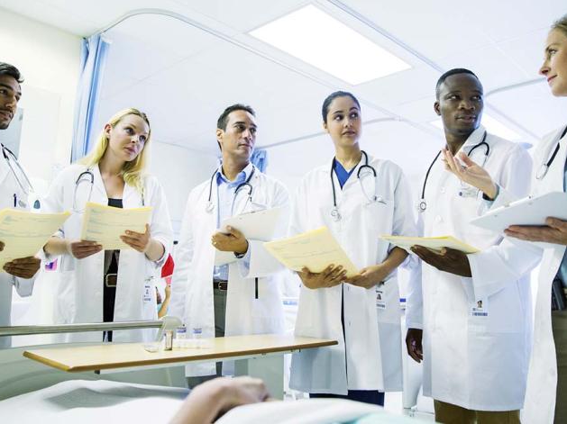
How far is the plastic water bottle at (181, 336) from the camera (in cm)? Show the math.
Opposite edges: (181, 325), (180, 347)
Physical size ≈ 7.7 cm
Apparent size = √((181 - 180)² + (347 - 325)²) = 22 px
Focal length ≈ 470 px
Distance = focal length × physical size / apparent size = 470 × 7.7 / 22 = 164.5 cm
